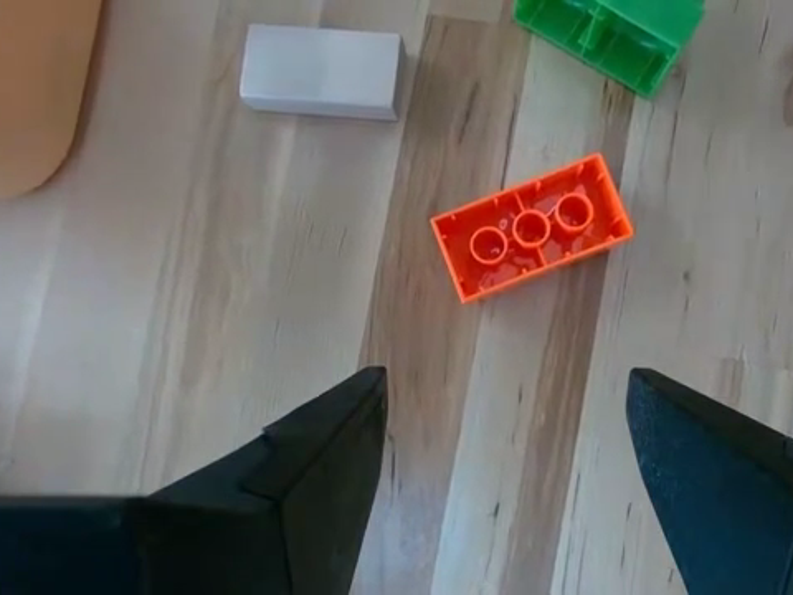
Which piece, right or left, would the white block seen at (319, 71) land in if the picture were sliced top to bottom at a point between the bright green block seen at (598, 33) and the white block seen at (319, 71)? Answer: left
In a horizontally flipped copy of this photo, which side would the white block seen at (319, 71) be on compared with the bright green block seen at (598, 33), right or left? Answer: right
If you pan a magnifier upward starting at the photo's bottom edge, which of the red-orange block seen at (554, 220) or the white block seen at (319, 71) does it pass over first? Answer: the red-orange block
